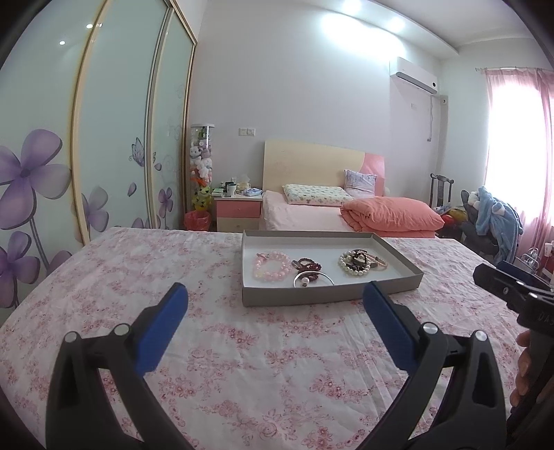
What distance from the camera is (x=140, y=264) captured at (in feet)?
1.135

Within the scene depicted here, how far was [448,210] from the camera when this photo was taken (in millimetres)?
1908

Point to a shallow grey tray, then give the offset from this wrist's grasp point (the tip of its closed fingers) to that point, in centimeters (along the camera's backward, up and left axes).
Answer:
(294, 298), offset (-15.9, -6.8, -2.7)

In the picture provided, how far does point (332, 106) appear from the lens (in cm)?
212.1

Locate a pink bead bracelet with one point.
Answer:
(272, 267)

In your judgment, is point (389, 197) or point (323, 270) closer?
point (323, 270)

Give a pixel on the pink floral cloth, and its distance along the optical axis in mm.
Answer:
(242, 363), 195 mm

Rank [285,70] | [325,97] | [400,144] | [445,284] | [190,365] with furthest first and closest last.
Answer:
[400,144], [325,97], [285,70], [445,284], [190,365]

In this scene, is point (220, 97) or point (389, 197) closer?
point (389, 197)

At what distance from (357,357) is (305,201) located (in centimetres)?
178.5

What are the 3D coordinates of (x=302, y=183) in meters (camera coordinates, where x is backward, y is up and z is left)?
(-2.326, 0.471, -0.296)

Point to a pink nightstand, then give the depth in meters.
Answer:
(238, 209), 2.067 meters

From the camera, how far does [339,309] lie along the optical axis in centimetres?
29.0

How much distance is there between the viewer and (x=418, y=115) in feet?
7.287

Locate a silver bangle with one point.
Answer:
(313, 279)

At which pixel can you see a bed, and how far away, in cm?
(312, 215), 171.0 cm

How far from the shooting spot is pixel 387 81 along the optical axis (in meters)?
2.032

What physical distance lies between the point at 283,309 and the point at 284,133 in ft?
7.284

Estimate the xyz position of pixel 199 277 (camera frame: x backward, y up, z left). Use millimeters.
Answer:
(-342, -88, 131)

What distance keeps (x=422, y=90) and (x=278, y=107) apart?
2228mm

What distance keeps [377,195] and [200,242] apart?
2.452 metres

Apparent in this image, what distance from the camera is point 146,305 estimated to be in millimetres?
255

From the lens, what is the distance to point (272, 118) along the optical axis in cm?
211.9
